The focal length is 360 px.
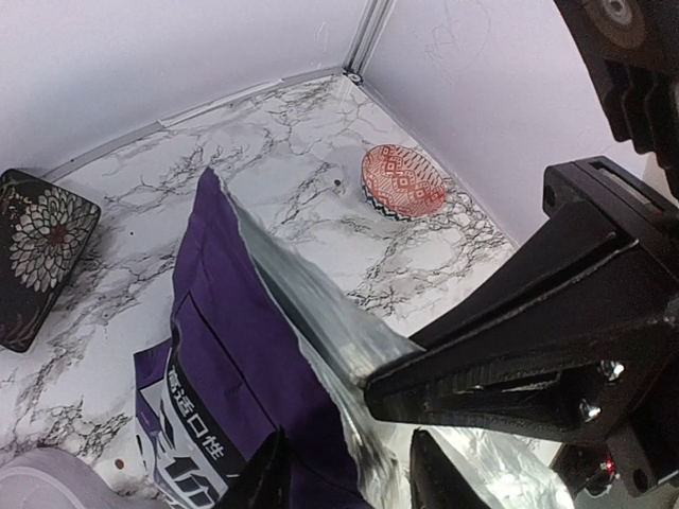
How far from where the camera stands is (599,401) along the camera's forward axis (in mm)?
76

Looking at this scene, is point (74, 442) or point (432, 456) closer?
point (432, 456)

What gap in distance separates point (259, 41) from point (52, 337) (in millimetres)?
495

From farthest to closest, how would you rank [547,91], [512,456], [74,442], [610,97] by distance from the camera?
[547,91]
[74,442]
[512,456]
[610,97]

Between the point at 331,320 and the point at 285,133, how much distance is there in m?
0.467

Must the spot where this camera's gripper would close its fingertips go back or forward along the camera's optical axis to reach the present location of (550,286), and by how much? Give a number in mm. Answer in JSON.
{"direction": "back", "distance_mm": 17}

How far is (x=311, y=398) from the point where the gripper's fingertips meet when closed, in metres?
0.021

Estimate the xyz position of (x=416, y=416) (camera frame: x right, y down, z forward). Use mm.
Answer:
(19, 41, 89)

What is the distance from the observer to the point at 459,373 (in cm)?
7.7

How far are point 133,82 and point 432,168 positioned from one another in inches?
16.92

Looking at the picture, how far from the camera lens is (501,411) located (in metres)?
0.091

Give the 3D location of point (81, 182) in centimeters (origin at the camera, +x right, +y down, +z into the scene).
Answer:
(-34.4, -10.2, 37.1)

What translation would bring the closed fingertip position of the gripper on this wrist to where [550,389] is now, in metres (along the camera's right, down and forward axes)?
(0.062, -0.013, 0.001)

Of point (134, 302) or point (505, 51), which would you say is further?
point (505, 51)

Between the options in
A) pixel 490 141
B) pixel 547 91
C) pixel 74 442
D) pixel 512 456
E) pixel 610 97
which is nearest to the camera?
pixel 610 97

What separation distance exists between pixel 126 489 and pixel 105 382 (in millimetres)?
109

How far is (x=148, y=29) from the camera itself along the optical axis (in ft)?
1.092

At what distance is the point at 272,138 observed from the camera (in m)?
0.489

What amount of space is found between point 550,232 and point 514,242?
20.27 inches

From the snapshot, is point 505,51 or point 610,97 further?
point 505,51

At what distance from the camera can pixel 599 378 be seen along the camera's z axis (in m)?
0.075

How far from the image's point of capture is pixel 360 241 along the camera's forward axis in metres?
0.452

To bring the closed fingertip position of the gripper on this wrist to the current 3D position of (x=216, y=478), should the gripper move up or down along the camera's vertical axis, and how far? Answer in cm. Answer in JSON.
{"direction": "down", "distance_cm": 2.5}

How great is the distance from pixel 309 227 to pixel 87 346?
293 mm

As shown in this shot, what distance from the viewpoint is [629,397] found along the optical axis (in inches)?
2.79

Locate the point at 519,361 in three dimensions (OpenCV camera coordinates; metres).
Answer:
(0.038, 0.022, 0.070)

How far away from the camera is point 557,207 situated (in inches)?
4.18
